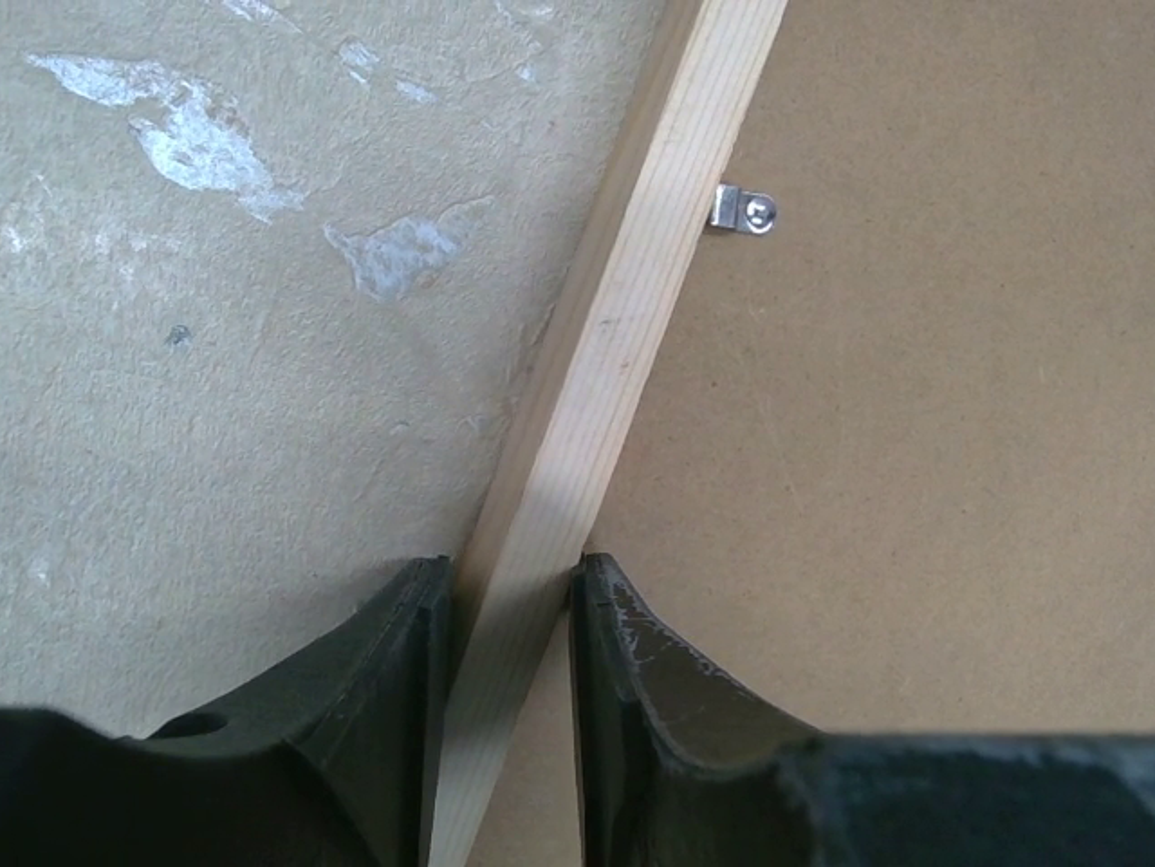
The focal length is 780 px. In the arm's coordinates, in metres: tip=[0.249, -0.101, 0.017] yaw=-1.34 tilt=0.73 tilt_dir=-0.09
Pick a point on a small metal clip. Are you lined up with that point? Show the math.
Small metal clip: at (742, 215)
Spot straight below the gripper: (514, 572)
Error right in the picture ≈ 0.047 m
Error up in the picture ≈ 0.068 m
Picture right, in the arm's axes = (cos(yaw), sin(yaw)) = (cos(-1.34), sin(-1.34)) = (0.229, -0.973)
Picture up, in the arm's axes = (-sin(yaw), cos(yaw)) = (0.973, 0.229)
Move = error right × picture right + error up × picture up = 0.047 × (0.229, -0.973) + 0.068 × (0.973, 0.229) = (0.077, -0.030) m
Goal = tip + move = (0.249, -0.101) + (0.077, -0.030) = (0.326, -0.131) m
Length of the move = √(0.077² + (-0.030)²) = 0.083 m
Lined up (within 0.02 m)? 0.083 ≥ 0.02, so no
